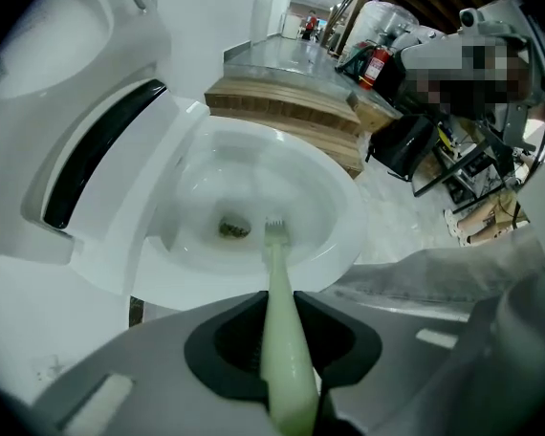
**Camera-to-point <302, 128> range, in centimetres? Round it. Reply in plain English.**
About 78 cm.

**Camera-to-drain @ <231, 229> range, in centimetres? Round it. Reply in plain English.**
About 48 cm.

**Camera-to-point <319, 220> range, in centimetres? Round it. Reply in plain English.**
About 33 cm.

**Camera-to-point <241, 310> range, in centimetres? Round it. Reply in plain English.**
About 7 cm.

